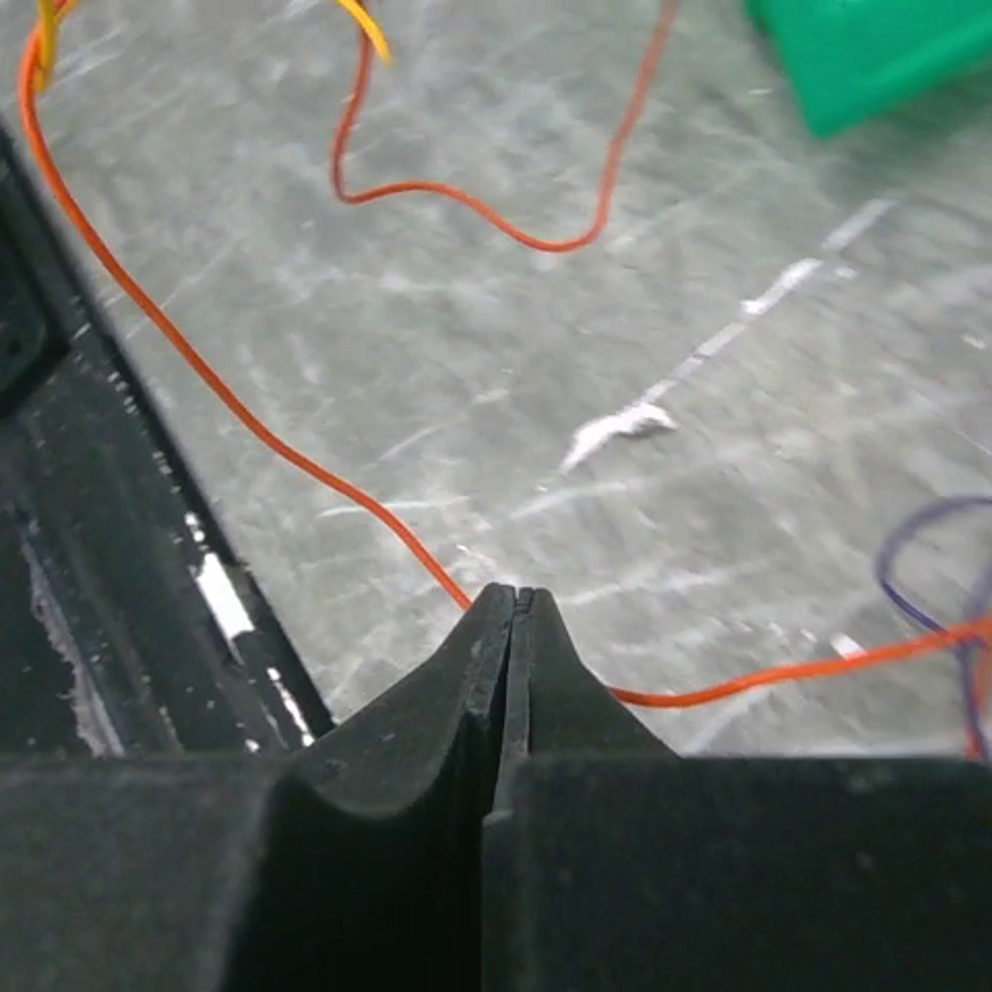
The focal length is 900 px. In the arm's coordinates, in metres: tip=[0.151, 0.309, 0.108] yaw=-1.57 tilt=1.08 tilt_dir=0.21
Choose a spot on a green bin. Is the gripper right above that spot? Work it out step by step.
Green bin: pixel (864, 50)
Where the gripper would land: (664, 621)
Error right in the image ≈ 0.060 m
Error up in the image ≈ 0.124 m
Image right, in the arm's axes = (cos(yaw), sin(yaw)) = (cos(-1.57), sin(-1.57)) = (0.001, -1.000)
Image up, in the arm's axes = (-sin(yaw), cos(yaw)) = (1.000, 0.001)
Move = error right · image right + error up · image up = 0.060 · (0.001, -1.000) + 0.124 · (1.000, 0.001) = (0.124, -0.060) m
New position = tip + move = (0.151, 0.309) + (0.124, -0.060) = (0.275, 0.249) m
Length of the move = √(0.124² + (-0.060)²) = 0.138 m
Lined up (within 0.02 m)? 0.138 ≥ 0.02, so no
